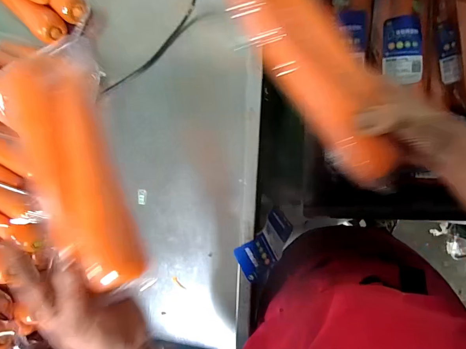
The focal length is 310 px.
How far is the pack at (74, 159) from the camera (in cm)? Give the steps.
Opposite edges: (34, 56), (110, 290)
True size ≈ 21.7 cm
Size in pixels = sqrt((110 - 34)^2 + (290 - 56)^2) = 246 px
Distance = focal length * true size / size in pixels = 310 * 21.7 / 246 = 27.3 cm
